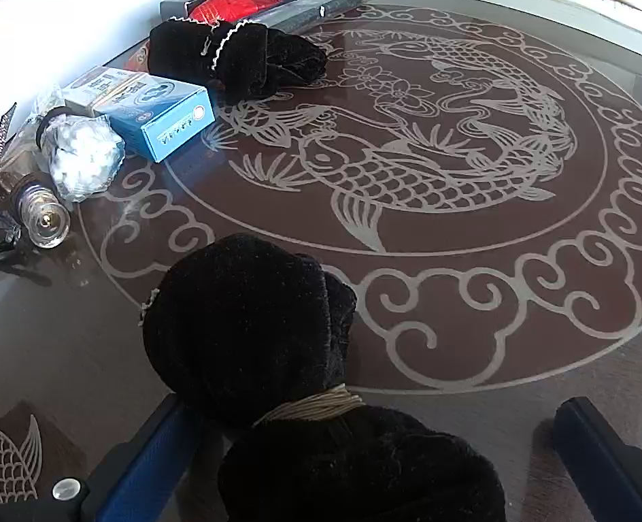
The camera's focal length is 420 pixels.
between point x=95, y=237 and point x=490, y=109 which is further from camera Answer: point x=490, y=109
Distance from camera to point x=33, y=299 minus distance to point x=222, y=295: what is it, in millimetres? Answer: 59 mm
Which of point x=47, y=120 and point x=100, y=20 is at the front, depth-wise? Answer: point x=47, y=120
